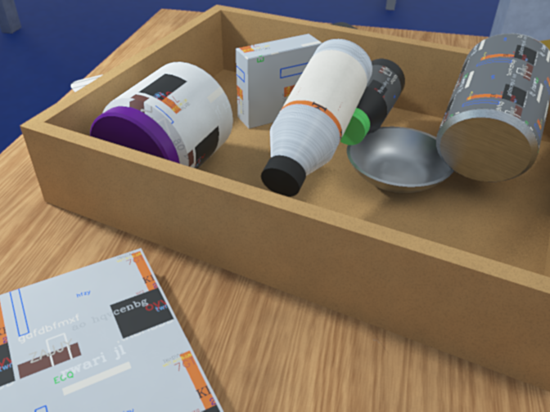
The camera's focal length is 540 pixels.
Operator: Compute the norm of the vector from the box at x=270, y=76 to the spot at pixel x=450, y=51.
a. 32.8 centimetres
b. 17.4 centimetres
c. 4.9 centimetres
d. 9.2 centimetres
Robot: b
Operator: What distance is the bowl at x=398, y=159 from the camera at?
a. 50.0 centimetres
b. 24.8 centimetres
c. 100.7 centimetres
Robot: a
Operator: Give the depth of the jar at x=169, y=116 relative to the camera.
a. 26.0 centimetres
b. 10.4 centimetres
c. 16.5 centimetres
d. 41.1 centimetres
Robot: d
Operator: Estimate the camera's range to the can at x=498, y=109.
a. 25.2 centimetres
b. 39.8 centimetres
Robot: b
Operator: Based on this photo, what's the distance between the can at x=498, y=109 and the bowl at x=398, y=159?
a. 18.6 centimetres
b. 11.6 centimetres
Robot: b
Operator: how far away is the box at x=270, y=76 from the camera in this shot
a. 52.1 centimetres
b. 28.6 centimetres
Robot: a
